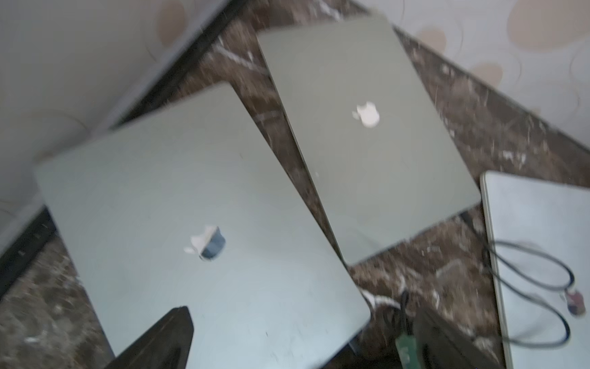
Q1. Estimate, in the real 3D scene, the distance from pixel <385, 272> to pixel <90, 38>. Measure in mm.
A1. 399

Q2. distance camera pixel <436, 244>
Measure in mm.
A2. 282

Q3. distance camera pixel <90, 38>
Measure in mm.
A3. 245

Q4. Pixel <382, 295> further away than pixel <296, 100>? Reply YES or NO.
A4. NO.

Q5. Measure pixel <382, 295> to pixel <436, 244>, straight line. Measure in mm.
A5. 97

